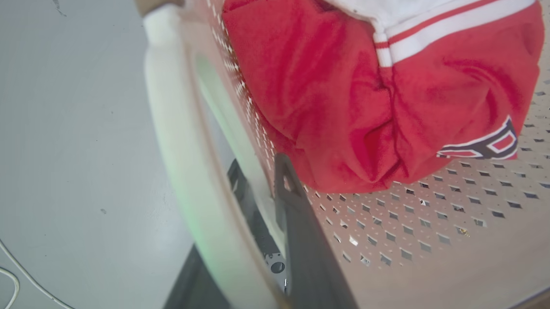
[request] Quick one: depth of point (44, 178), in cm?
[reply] Roughly 45.6cm.
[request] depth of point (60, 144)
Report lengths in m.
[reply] 0.442m, roughly.
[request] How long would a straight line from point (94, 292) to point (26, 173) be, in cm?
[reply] About 31.7cm.
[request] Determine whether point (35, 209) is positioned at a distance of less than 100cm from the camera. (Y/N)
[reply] Y
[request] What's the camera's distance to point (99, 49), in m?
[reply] Roughly 0.405m.
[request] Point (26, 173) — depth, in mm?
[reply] I'd say 445mm.
